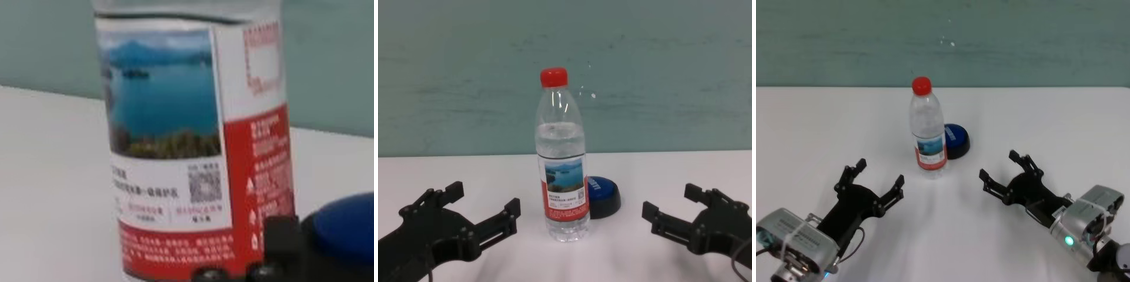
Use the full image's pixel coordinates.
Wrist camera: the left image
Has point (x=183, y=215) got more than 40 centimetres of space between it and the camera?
No.
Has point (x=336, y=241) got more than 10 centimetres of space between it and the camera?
Yes.
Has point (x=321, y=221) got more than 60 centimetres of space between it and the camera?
No.
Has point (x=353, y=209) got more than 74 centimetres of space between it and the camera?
No.
